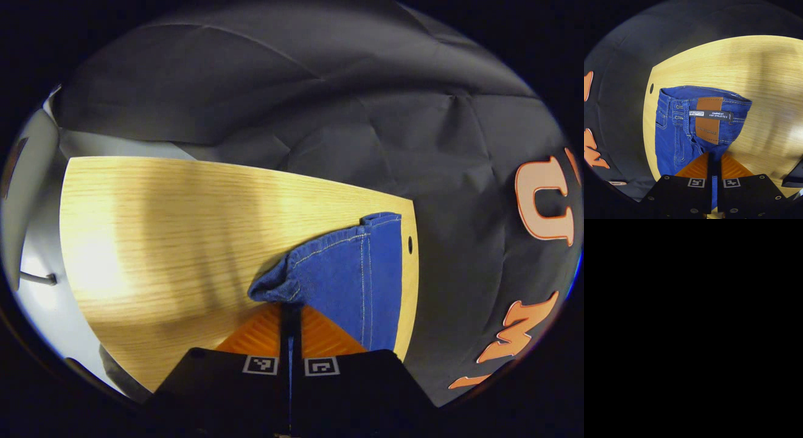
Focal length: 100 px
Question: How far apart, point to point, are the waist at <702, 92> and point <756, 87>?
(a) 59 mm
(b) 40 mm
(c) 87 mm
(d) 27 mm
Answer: c

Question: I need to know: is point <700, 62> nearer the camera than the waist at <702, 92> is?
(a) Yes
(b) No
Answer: b

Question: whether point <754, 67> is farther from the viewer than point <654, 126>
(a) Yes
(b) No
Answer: b

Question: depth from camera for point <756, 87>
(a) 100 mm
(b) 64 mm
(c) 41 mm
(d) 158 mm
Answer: a

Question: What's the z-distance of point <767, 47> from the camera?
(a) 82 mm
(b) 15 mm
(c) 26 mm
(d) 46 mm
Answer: a

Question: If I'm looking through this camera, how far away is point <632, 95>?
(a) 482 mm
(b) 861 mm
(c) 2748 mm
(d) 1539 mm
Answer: a

